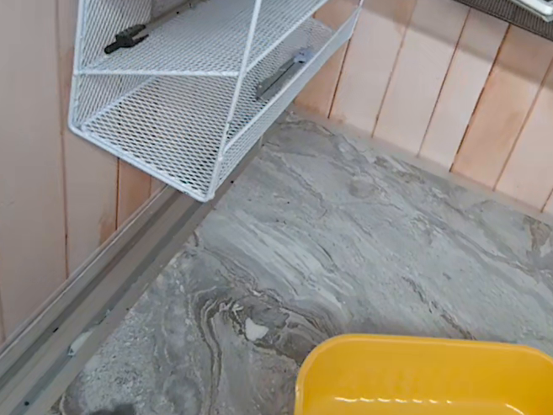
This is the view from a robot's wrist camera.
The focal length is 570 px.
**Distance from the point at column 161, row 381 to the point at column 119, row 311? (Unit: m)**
Approx. 0.074 metres.

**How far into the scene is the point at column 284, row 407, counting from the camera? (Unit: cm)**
Approx. 48.8 centimetres.

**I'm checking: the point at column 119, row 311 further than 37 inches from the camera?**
No.

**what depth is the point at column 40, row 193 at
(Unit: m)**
Approx. 0.503 metres.

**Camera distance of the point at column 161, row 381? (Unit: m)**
Approx. 0.493 metres.

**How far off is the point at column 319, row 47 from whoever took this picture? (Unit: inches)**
Approx. 22.6 inches.

